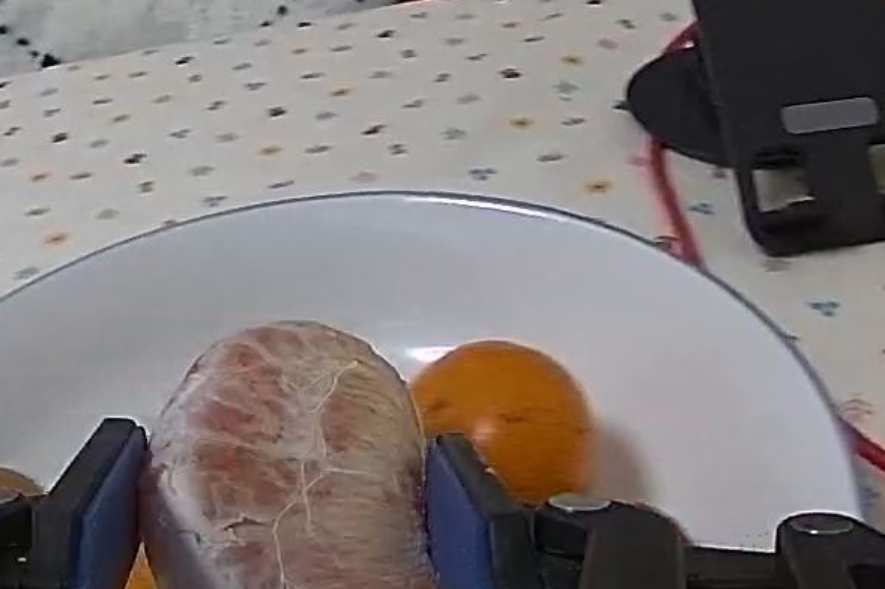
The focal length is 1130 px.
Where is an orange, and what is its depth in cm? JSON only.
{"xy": [505, 398], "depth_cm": 20.3}
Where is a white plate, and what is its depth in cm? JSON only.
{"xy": [714, 419], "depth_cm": 20.7}
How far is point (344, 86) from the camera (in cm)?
43.6
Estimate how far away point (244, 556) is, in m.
0.116
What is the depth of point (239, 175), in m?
0.389
